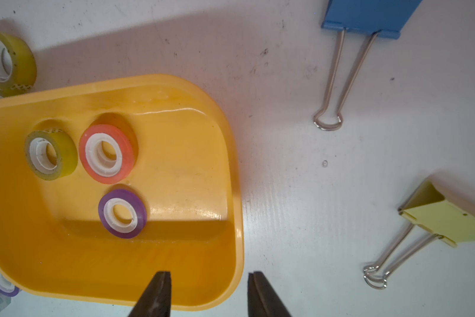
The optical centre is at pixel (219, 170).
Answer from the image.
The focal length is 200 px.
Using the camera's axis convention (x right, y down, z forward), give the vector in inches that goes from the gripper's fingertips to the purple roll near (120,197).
(-4.0, -0.9, 4.6)

